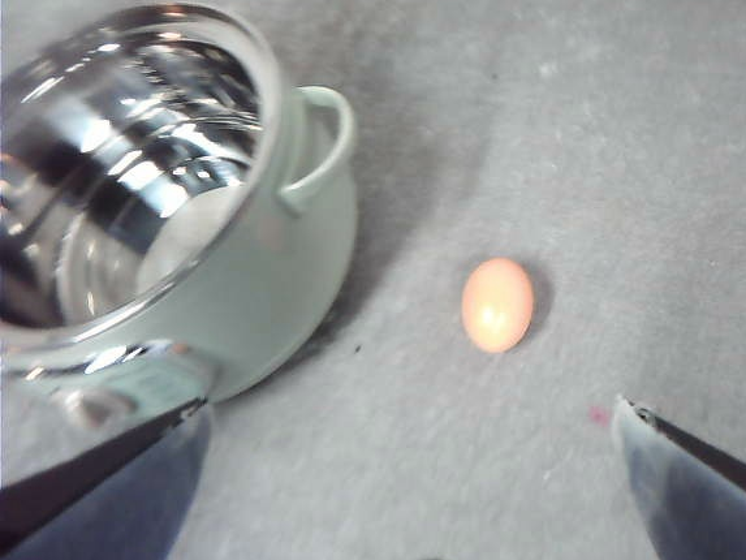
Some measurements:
The distance from the fingertips to the egg is 0.211 metres.
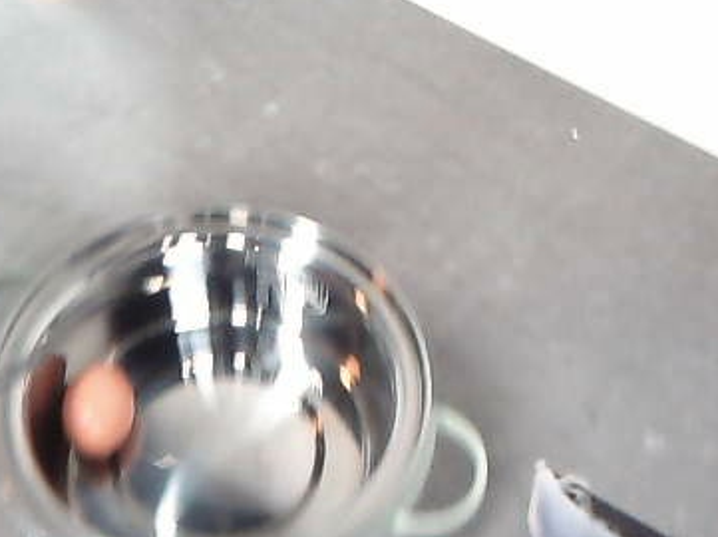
The distance from the fingertips to the egg seen at (x=98, y=408) is 0.399 metres.
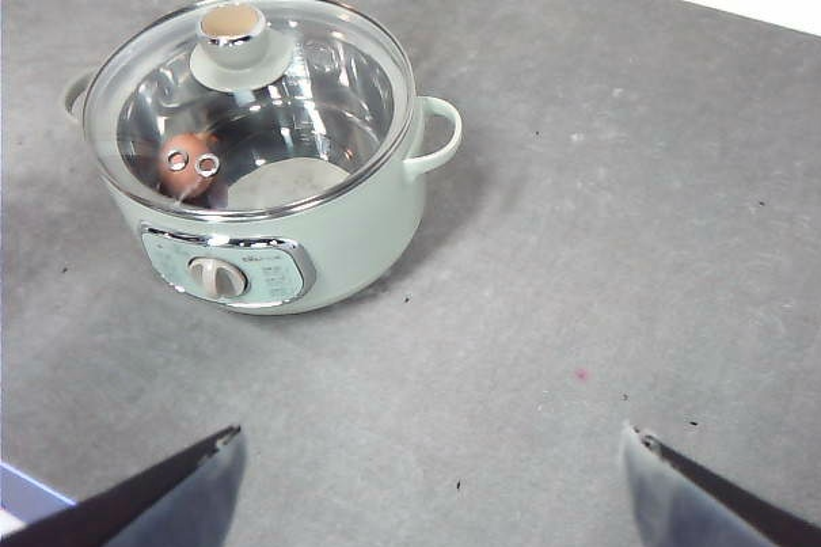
The distance from the fingertips to the egg seen at (x=185, y=163) is 0.446 metres.
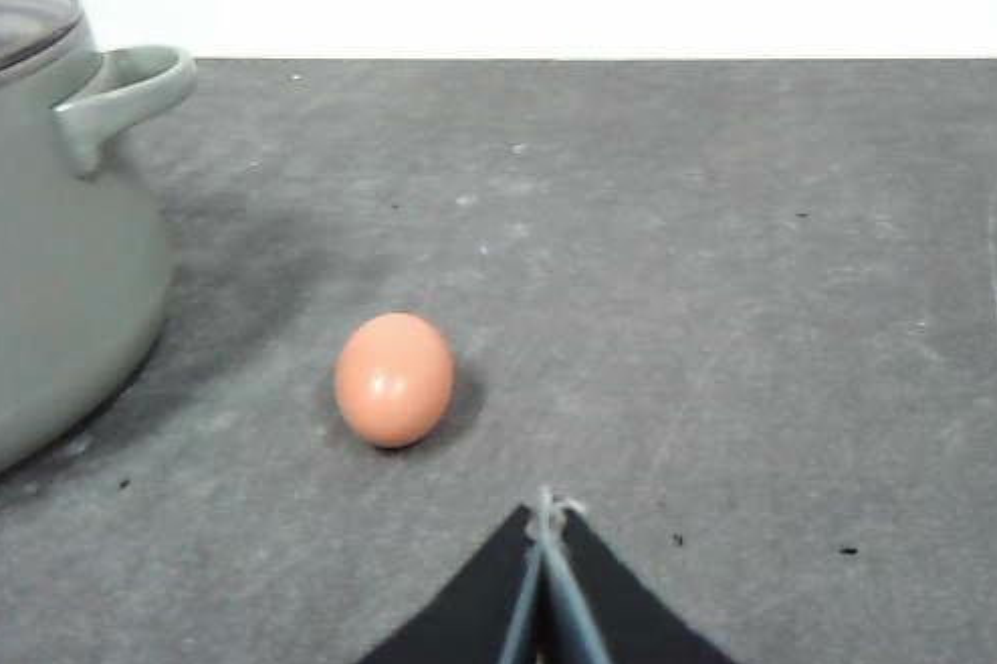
The distance from the fingertips to the egg is 0.191 metres.
